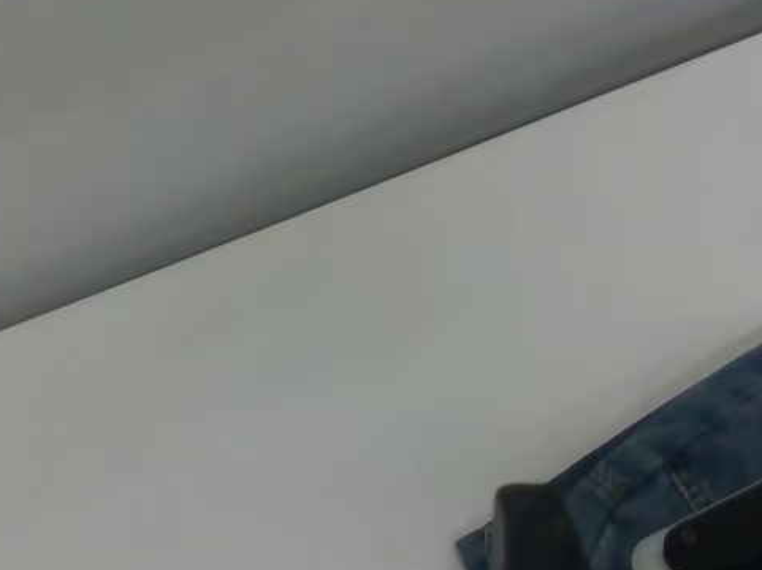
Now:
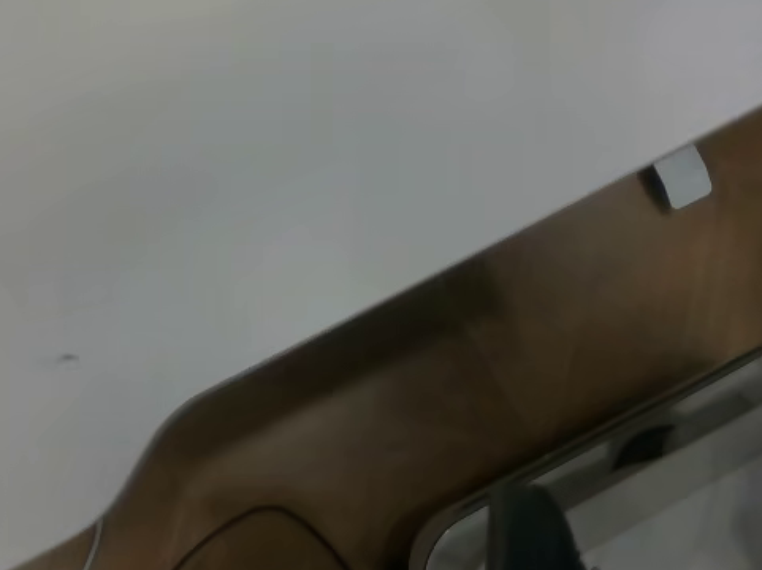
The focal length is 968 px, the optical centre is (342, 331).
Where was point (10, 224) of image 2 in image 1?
out of view
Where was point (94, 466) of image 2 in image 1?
out of view
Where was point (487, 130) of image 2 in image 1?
out of view
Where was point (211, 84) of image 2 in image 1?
out of view
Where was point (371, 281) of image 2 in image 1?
out of view
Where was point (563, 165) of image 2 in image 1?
out of view
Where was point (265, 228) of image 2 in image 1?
out of view
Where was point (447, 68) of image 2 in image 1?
out of view
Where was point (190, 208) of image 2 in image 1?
out of view
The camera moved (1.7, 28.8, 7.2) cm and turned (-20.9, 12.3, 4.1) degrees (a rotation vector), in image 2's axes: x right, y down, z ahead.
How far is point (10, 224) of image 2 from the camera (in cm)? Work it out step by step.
Match in image 1: out of view, so can't triangulate
Depth ≈ 37.8 cm
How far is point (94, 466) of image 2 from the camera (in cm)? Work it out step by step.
Match in image 1: out of view, so can't triangulate
Depth ≈ 36.3 cm
